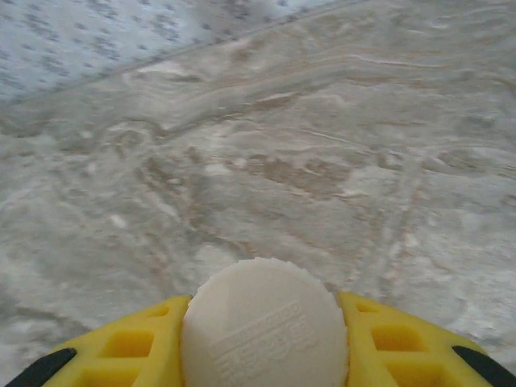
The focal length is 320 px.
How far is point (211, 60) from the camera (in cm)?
45.3
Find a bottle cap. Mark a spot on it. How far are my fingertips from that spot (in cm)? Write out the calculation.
Where the fingertips would meet: at (262, 313), depth ≈ 9.3 cm
Bottle cap: at (264, 326), depth ≈ 7.4 cm
Forward = object depth − fingertip depth = 7.4 − 9.3 = -1.9 cm
Right of the fingertips ≈ 0.0 cm
Down from the fingertips ≈ -0.4 cm
Total distance = √(forward² + right² + down²) = √((-1.9)² + 0.0² + (-0.4)²) = 1.9 cm
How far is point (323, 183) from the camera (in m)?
0.33
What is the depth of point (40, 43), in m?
0.49
